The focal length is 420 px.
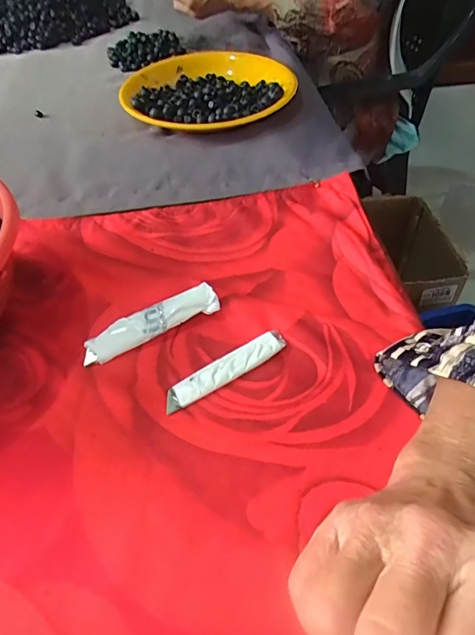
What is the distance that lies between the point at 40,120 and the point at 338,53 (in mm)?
491

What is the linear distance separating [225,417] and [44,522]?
0.14 metres

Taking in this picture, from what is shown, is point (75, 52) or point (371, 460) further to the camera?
point (75, 52)

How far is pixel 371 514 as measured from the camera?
170 mm

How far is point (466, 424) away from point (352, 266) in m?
0.20

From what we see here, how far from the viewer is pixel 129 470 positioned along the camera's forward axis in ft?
0.95

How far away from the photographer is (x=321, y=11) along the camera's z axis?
0.65 meters

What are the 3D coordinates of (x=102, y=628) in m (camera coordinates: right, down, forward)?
(-0.075, 0.173, 0.238)

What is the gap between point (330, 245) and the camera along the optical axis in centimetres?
42.8

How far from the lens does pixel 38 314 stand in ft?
1.25

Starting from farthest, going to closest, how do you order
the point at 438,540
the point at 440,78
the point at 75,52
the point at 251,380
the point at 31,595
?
1. the point at 440,78
2. the point at 75,52
3. the point at 251,380
4. the point at 31,595
5. the point at 438,540

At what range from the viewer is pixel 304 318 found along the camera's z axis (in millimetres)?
362

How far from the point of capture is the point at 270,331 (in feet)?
1.17

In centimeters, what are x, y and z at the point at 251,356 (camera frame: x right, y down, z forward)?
(1.1, 3.1, 34.0)

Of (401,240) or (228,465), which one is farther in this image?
(401,240)

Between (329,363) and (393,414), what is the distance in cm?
5.9

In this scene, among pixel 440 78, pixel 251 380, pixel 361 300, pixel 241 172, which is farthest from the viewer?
pixel 440 78

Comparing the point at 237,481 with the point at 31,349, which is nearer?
the point at 237,481

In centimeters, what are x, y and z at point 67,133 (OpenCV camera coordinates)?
(-23.6, -25.7, 59.2)

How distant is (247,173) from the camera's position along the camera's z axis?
1.655ft

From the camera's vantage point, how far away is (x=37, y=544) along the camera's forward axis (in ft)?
0.87

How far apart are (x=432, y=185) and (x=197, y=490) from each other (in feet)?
4.77

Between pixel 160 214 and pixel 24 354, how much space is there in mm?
206
